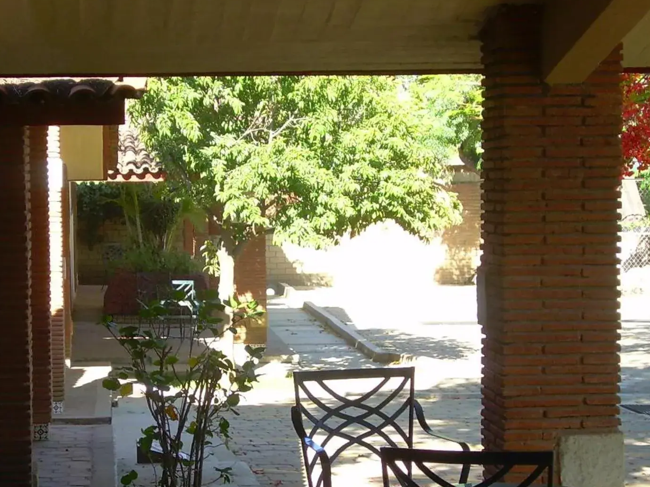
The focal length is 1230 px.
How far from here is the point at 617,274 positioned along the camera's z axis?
6636 millimetres

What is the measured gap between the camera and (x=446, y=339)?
20500mm

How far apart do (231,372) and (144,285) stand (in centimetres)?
1362

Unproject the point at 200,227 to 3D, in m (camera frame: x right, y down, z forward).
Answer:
(-2.09, -0.27, 20.51)

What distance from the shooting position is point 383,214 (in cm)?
1570

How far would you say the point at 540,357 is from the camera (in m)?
6.51

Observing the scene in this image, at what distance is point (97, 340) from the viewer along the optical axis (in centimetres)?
1952

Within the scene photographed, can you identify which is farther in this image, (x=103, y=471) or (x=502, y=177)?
(x=103, y=471)

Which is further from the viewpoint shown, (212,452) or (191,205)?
(191,205)

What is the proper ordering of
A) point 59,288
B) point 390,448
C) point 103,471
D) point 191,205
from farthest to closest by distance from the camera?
point 191,205 > point 59,288 > point 103,471 > point 390,448

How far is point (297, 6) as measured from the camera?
647 cm

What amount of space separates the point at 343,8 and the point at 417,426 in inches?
274

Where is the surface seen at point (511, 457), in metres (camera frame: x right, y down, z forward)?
(0.69, 0.79, 4.56)

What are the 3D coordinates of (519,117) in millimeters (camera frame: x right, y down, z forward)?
(1012, -654, 6479)

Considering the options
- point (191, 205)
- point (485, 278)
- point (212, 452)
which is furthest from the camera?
point (191, 205)

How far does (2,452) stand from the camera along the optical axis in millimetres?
7335

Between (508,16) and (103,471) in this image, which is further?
(103,471)

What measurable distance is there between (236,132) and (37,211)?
5474 mm

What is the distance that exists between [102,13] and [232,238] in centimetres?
1039

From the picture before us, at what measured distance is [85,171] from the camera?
15.4 m

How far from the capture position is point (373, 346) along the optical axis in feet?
61.6

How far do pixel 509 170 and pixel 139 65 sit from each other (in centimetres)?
224

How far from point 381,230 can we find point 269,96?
13871 mm
